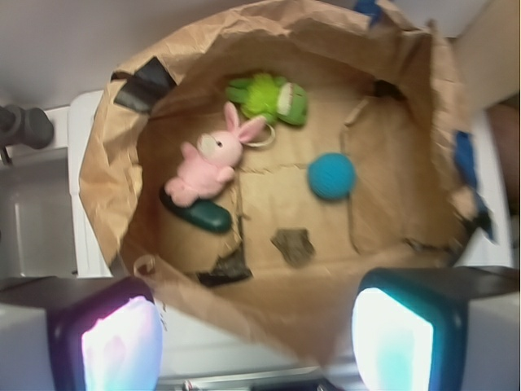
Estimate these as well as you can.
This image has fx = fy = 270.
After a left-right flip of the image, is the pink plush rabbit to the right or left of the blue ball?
right
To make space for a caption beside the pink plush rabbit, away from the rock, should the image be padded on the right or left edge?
left
